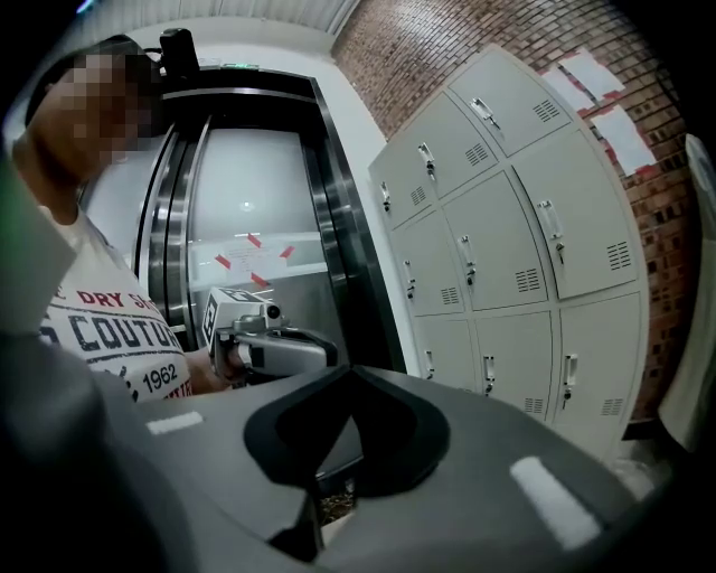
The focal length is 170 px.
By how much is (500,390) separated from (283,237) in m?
1.203

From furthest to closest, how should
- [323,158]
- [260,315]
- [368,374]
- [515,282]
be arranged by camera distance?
[323,158] > [515,282] > [260,315] > [368,374]

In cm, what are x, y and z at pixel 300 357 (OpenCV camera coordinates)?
(-4.8, 6.2, 13.1)

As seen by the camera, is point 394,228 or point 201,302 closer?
point 201,302

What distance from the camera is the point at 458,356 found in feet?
2.062

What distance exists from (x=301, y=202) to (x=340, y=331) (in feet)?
2.592

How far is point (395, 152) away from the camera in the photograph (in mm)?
714

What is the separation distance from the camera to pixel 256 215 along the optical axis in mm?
782

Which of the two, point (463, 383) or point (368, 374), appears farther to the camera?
point (463, 383)

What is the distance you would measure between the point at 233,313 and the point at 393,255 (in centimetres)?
79.8

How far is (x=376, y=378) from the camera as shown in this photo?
91mm

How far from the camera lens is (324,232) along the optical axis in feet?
3.121

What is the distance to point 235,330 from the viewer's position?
16.0 cm

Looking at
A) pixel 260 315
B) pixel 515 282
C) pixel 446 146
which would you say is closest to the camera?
pixel 260 315

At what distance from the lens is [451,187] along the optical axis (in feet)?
1.779

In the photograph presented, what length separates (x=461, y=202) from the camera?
0.524m

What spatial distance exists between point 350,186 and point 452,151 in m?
0.527

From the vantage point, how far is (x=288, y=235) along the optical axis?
85.1cm

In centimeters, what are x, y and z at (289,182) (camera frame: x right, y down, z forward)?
(-42.7, -62.6, 91.3)

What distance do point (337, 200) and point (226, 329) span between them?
35.99 inches

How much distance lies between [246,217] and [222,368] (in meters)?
0.856

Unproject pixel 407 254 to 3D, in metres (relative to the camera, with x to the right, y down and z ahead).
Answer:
(0.239, -0.143, 0.791)

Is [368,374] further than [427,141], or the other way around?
[427,141]
